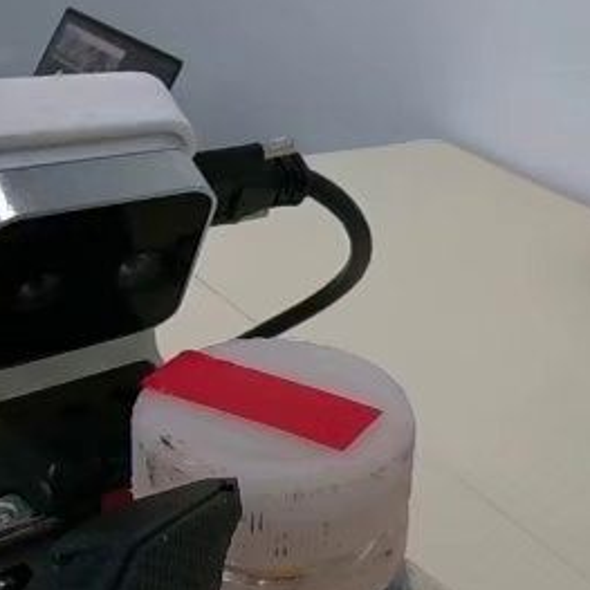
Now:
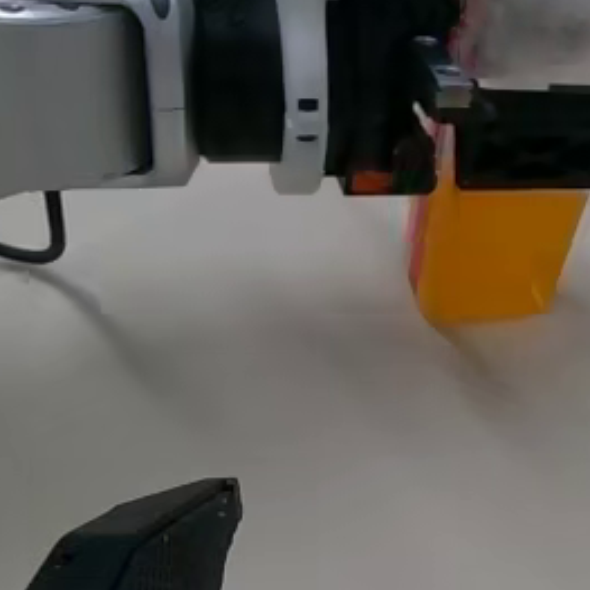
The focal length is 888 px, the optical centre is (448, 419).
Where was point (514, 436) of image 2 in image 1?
hidden
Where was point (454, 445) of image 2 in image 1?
hidden
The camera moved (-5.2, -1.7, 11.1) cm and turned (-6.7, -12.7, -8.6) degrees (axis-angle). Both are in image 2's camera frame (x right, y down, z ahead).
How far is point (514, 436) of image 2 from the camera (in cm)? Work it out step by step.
Same point in image 1: hidden, so can't triangulate
Depth ~ 29.3 cm
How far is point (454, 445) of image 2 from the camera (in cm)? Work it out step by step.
Same point in image 1: hidden, so can't triangulate
Depth ~ 28.5 cm
